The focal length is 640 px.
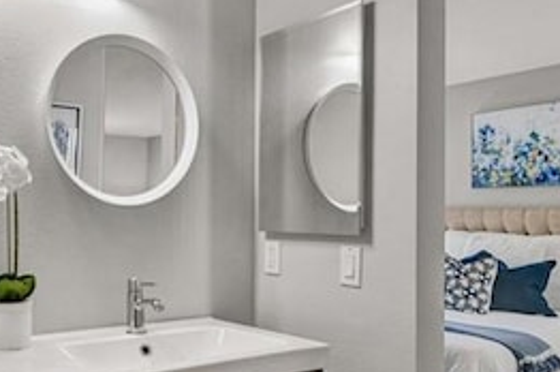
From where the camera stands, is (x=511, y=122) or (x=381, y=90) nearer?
(x=381, y=90)

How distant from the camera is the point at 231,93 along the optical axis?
7.22 ft

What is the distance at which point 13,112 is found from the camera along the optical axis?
1.66 meters

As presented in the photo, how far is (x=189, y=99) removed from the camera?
2066 mm

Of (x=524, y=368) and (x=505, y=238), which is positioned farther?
(x=505, y=238)

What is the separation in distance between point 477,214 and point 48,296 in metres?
4.26

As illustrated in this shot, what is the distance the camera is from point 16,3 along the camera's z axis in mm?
1671

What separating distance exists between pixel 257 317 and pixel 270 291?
0.12m

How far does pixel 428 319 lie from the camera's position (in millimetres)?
1793

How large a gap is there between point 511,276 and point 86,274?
318 cm

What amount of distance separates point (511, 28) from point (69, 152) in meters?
3.24

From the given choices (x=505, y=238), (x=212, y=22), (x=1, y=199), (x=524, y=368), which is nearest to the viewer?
(x=1, y=199)

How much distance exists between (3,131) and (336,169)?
97cm

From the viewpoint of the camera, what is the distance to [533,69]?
5.16 meters

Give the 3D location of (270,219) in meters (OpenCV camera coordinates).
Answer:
(-0.04, 0.11, 2.16)

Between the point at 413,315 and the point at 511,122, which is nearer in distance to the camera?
the point at 413,315

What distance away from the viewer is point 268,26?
2.23 m

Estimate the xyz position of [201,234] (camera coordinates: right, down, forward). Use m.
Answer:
(-0.26, 0.16, 2.09)

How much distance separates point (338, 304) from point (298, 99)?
65cm

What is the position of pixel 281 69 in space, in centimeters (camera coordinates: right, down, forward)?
(-1, -38, 215)

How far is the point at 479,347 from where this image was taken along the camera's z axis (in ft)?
10.2

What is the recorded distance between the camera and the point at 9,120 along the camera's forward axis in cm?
165

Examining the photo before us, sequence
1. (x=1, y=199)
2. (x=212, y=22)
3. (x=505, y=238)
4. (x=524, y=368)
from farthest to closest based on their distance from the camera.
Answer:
(x=505, y=238) → (x=524, y=368) → (x=212, y=22) → (x=1, y=199)
